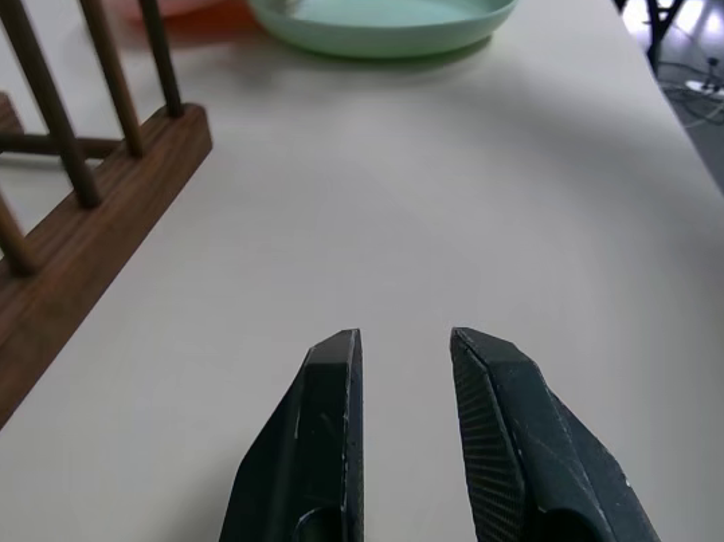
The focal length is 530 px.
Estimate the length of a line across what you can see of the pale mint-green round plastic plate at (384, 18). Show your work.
True size ~ 16.0 cm
Edges: (257, 18), (505, 18)
Apparent size = 505 - 257 = 248 px
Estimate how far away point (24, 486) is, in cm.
13.4
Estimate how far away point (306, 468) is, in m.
0.065
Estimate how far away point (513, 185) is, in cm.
23.4
